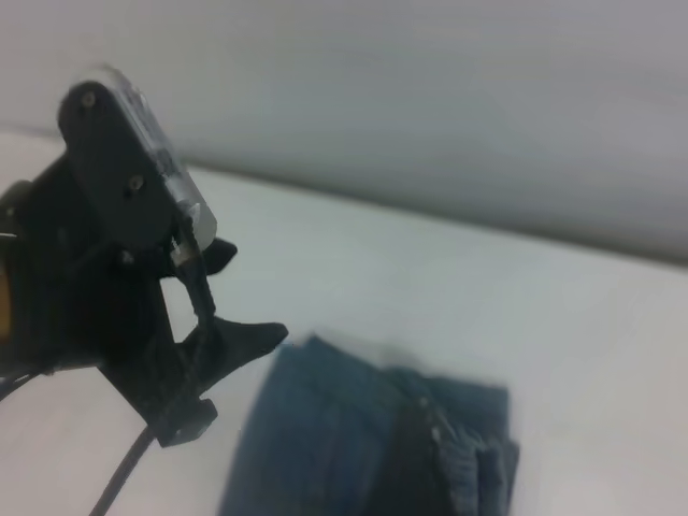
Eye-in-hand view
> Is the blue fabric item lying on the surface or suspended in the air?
Lying on the surface
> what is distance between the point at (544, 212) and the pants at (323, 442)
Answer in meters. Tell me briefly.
Straight line: 0.354 m.
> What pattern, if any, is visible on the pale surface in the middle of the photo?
None; it is plain
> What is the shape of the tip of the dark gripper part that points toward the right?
Tapered and blunt
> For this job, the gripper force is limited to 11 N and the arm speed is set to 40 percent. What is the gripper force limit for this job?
The gripper force is limited to 11 N.
